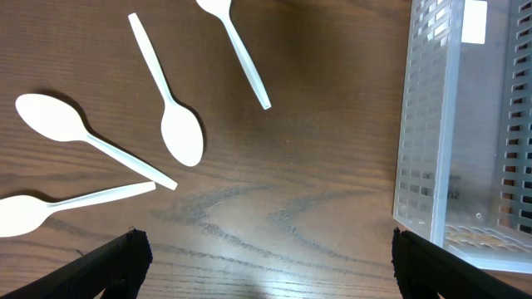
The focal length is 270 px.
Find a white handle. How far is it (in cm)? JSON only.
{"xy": [122, 157], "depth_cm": 27.3}
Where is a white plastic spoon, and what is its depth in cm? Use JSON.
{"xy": [25, 211], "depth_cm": 26.9}
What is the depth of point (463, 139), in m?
0.283
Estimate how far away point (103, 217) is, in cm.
27.4
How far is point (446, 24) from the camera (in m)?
0.203
